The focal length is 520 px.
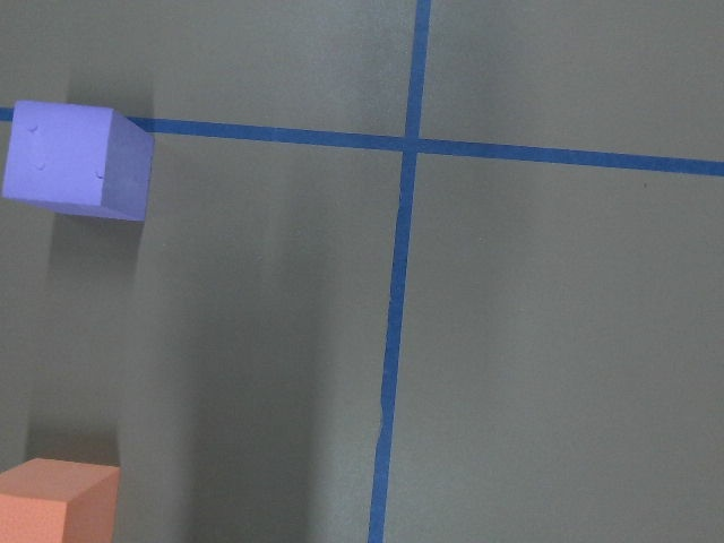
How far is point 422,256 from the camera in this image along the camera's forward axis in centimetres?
36.4

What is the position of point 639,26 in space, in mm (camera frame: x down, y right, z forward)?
(-173, 198, 371)

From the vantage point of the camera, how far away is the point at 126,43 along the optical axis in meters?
0.376

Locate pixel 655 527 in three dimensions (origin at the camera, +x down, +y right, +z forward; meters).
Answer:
(0.174, 0.198, 0.350)

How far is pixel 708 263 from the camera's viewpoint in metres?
0.360

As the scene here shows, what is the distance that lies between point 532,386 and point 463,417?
52mm

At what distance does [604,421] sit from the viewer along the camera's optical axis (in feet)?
1.164

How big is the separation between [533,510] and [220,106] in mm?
354

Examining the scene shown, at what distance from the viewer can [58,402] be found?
0.362m

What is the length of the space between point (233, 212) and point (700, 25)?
0.358m

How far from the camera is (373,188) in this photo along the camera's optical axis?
367mm

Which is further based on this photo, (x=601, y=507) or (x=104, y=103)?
(x=104, y=103)

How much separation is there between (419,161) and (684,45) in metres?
0.207

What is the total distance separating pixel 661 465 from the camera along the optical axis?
352mm

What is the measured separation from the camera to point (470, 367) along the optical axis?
359 mm

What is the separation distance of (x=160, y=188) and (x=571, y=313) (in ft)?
0.988

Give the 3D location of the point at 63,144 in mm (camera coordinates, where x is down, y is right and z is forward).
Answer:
(-75, -179, 312)

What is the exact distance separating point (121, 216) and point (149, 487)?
0.186 m

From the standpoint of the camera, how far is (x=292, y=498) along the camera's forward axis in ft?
1.166
